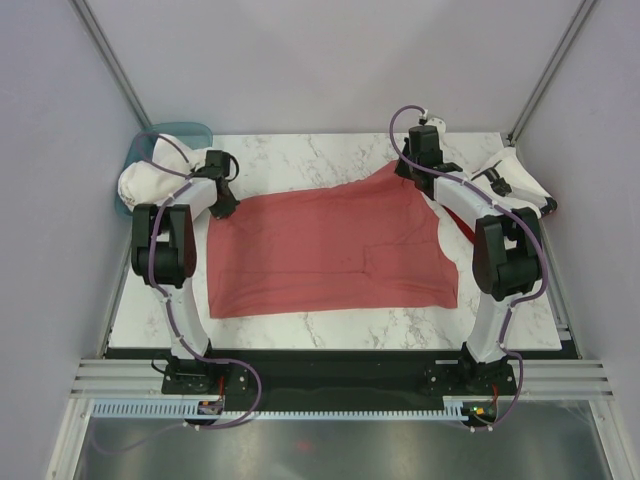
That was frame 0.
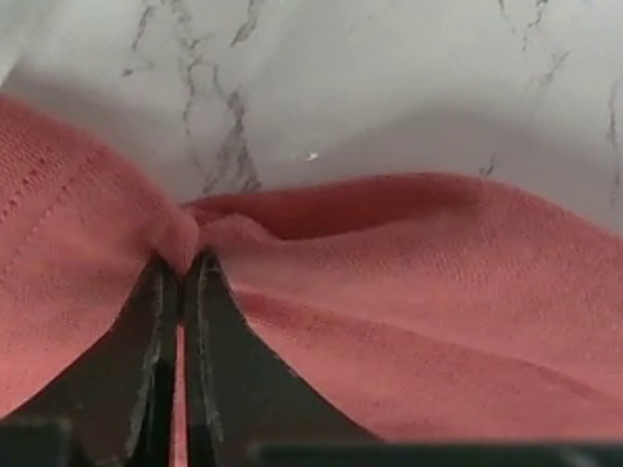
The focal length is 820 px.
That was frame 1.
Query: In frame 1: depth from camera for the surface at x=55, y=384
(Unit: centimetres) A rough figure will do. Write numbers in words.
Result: nine centimetres
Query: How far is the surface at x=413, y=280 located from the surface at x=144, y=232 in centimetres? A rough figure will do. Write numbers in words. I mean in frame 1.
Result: five centimetres
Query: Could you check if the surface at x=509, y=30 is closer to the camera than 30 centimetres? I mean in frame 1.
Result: yes
